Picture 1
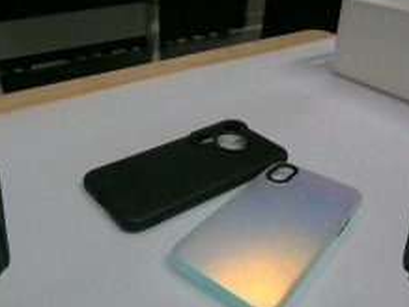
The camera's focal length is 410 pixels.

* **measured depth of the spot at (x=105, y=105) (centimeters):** 43.0
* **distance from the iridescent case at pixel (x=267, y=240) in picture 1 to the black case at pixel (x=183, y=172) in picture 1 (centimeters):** 8.9
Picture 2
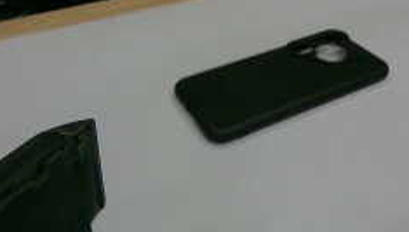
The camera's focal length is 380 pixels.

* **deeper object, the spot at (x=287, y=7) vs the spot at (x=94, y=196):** spot at (x=287, y=7)
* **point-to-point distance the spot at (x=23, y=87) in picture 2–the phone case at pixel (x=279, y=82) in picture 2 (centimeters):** 20.4
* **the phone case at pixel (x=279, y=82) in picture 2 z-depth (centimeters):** 28.4
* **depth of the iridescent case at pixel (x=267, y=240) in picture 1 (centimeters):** 26.4
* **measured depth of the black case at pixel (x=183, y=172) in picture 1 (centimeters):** 31.8
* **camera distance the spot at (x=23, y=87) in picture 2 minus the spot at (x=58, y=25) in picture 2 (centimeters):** -12.2
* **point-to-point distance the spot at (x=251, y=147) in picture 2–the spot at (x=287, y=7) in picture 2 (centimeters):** 21.5
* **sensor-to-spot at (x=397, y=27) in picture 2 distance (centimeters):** 35.5
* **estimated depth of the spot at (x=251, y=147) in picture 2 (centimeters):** 24.8
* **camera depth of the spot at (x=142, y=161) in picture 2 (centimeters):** 24.8
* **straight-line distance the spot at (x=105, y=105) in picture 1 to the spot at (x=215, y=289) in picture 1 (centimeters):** 26.3
